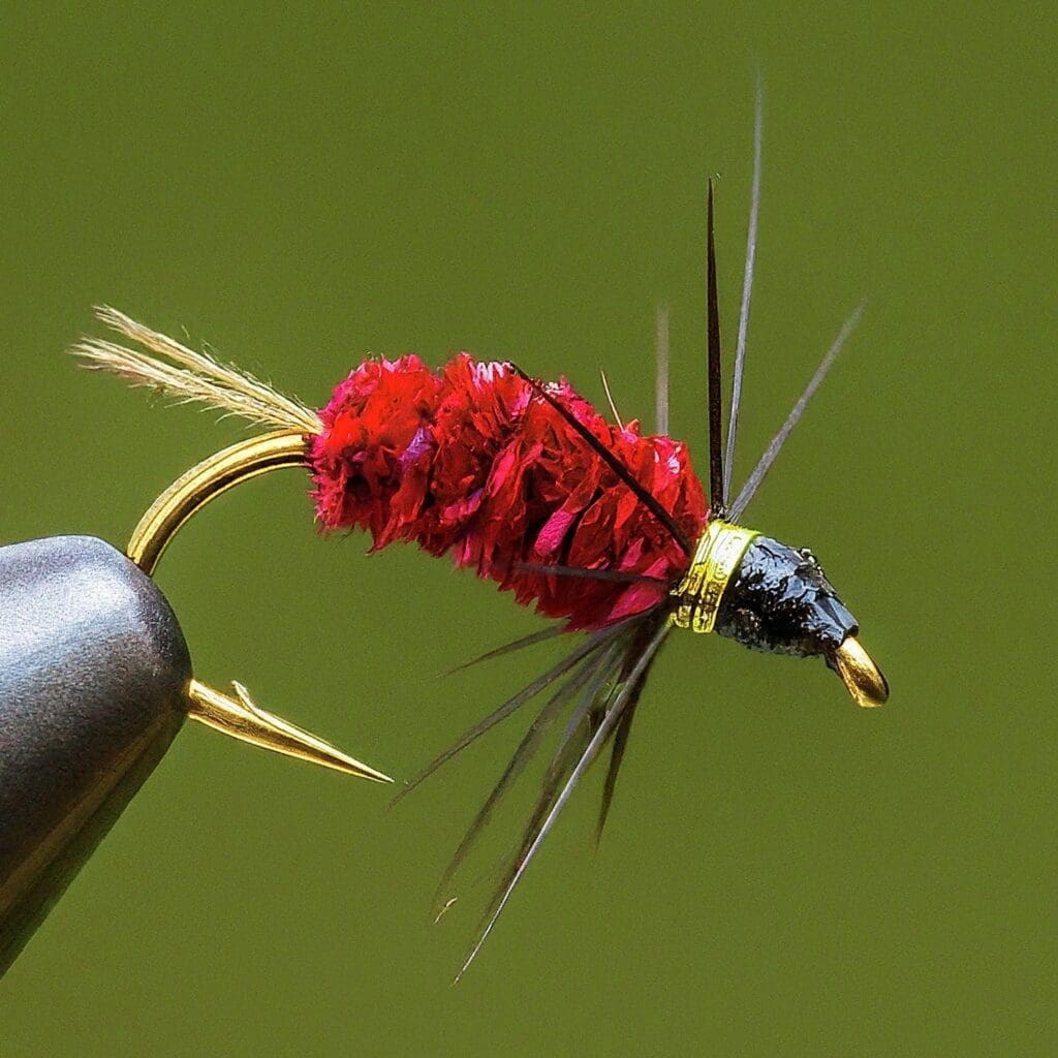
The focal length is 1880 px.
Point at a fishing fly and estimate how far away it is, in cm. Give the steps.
Location: (537, 525)
Endpoints: (81, 347), (887, 690)
Span in pixels = √((887 − 81)² + (690 − 347)²) = 876 px
Physical span ≈ 1.9 cm
Depth = focal length × physical span / span in pixels = 1880 × 1.9 / 876 = 4.1 cm
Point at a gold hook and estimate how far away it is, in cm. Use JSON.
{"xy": [150, 554], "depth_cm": 4.2}
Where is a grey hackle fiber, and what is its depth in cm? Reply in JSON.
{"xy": [746, 291], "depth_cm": 4.1}
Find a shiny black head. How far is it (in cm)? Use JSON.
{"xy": [796, 615], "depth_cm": 3.9}
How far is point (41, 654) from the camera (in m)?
0.04
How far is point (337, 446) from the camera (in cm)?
4.0
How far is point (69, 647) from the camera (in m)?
0.04
